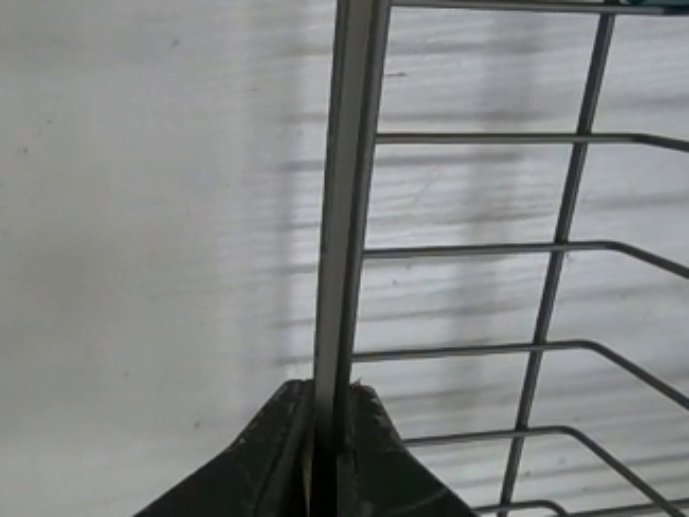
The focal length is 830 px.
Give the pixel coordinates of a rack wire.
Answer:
(361, 107)

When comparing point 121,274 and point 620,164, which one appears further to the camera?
point 620,164

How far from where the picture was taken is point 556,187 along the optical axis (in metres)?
0.23

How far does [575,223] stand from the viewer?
0.24 meters

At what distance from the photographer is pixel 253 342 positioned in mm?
233

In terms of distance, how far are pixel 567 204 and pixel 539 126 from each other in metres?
0.03

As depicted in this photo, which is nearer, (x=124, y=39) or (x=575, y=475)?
(x=124, y=39)

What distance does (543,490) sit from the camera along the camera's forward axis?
29.3cm

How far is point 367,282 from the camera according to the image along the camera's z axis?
23.3cm

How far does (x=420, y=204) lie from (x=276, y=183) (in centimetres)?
4.0

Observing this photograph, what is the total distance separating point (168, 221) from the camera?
0.21 meters

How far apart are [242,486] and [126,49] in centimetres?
12.5

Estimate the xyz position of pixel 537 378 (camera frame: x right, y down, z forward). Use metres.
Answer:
(0.063, 0.039, 0.266)

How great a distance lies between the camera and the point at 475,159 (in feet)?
0.73

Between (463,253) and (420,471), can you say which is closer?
(420,471)

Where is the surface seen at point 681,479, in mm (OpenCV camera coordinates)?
(129, 85, 310)

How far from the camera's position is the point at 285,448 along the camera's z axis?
107mm

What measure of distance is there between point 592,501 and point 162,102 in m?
0.21
